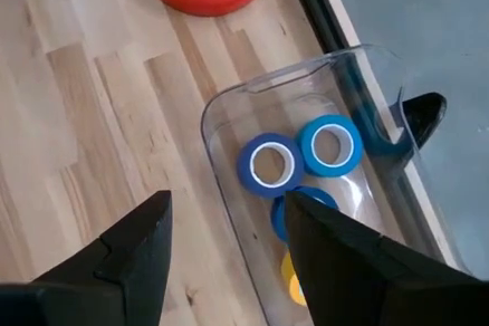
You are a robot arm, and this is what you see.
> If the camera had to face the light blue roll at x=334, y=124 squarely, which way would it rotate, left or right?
right
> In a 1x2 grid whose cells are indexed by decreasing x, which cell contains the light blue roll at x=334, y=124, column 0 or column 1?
column 0
